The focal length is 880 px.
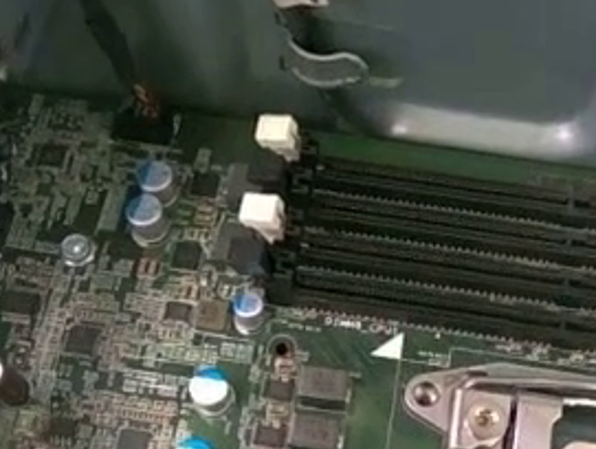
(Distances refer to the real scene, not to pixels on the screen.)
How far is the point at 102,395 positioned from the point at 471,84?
0.106m

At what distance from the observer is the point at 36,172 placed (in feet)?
0.690

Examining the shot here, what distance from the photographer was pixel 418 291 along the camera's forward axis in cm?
19.2

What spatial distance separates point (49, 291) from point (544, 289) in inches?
4.31

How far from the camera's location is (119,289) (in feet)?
0.643

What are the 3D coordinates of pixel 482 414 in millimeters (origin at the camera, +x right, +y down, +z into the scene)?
(38, 39, 175)

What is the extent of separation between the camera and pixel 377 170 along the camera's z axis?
20.5 centimetres

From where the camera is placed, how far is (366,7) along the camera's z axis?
0.183 meters

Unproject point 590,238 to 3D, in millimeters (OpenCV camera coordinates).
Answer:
(67, 3, 196)

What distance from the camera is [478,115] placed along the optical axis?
8.19 inches

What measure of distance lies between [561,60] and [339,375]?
0.081 meters

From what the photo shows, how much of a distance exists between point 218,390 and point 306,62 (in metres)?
0.074

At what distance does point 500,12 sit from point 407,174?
0.044m

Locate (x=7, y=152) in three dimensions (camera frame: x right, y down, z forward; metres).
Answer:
(-0.068, -0.016, 0.213)

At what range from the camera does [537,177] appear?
20.5cm

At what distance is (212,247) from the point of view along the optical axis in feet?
0.657

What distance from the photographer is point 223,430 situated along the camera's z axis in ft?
0.590

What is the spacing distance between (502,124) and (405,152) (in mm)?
24
